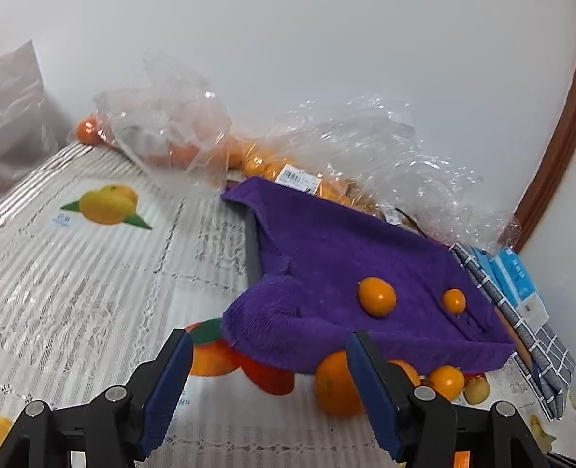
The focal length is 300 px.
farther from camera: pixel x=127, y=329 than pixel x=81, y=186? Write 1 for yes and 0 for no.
0

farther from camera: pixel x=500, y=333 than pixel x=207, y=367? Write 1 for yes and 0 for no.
1

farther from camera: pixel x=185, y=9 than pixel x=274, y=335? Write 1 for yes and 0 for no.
1

